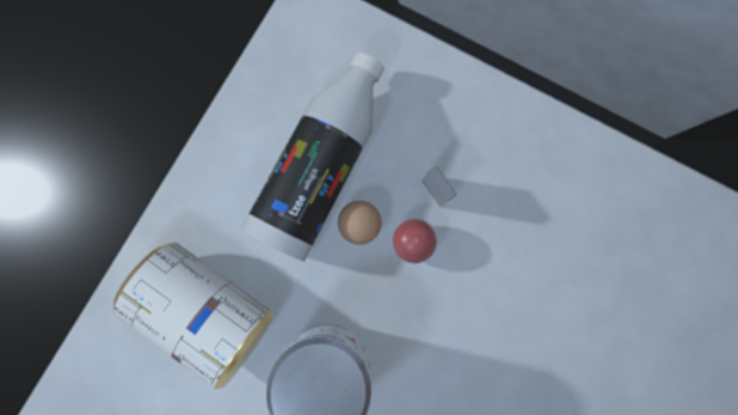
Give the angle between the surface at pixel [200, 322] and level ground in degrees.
9 degrees.

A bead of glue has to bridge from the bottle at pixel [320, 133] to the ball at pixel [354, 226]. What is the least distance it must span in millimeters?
8 mm.

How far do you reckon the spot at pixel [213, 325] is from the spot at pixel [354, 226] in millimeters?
137 mm.

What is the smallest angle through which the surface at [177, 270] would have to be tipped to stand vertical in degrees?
48 degrees.

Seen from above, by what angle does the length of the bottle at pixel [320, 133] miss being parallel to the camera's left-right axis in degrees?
63 degrees.

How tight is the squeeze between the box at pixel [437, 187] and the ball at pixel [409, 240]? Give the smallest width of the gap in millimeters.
21 mm.

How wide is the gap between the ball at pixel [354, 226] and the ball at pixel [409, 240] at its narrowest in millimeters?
13 mm.

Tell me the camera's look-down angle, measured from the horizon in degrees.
84 degrees.

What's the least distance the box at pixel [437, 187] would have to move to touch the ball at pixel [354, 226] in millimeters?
51 mm.

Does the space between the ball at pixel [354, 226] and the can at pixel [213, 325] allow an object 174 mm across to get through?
No.

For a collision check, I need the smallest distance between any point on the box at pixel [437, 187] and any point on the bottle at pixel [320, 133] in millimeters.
61 mm.

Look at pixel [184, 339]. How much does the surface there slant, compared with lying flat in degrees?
19 degrees.

